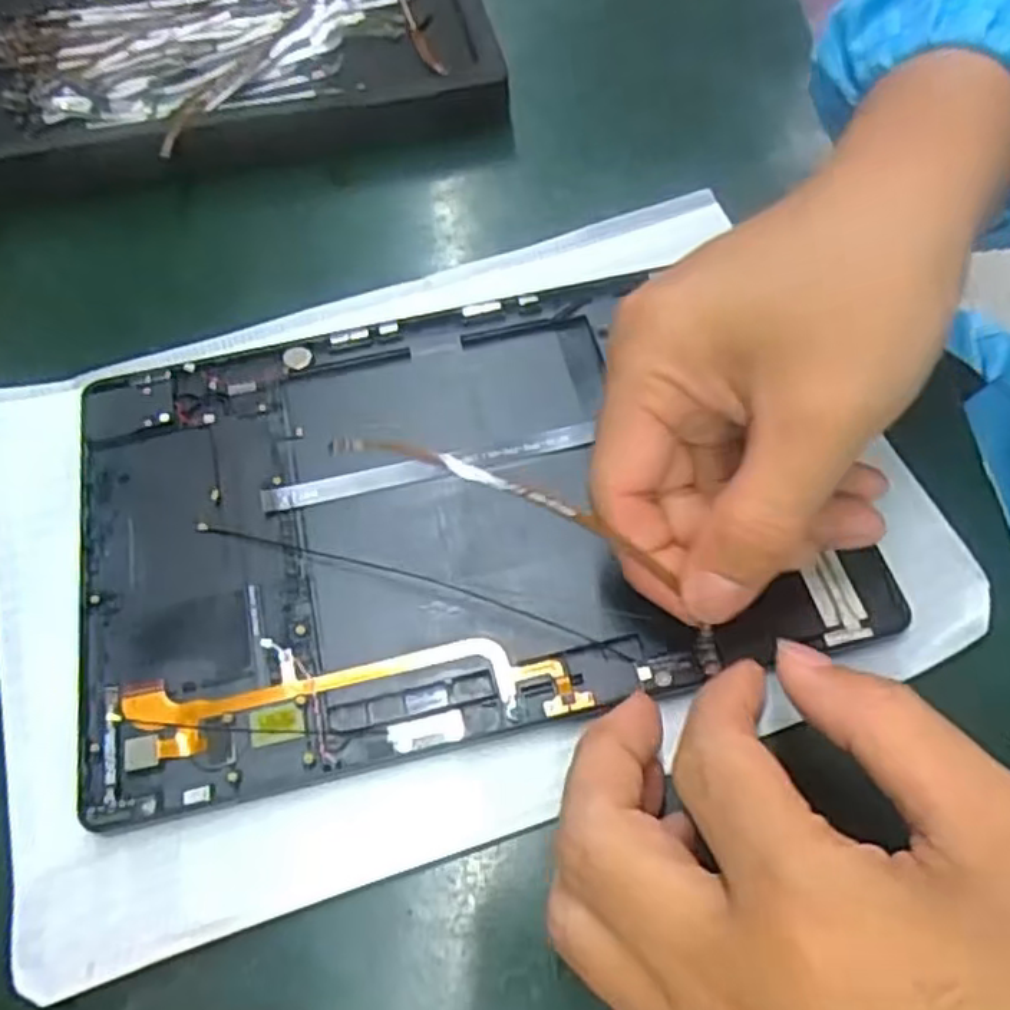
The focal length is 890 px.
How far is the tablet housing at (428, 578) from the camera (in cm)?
28.4
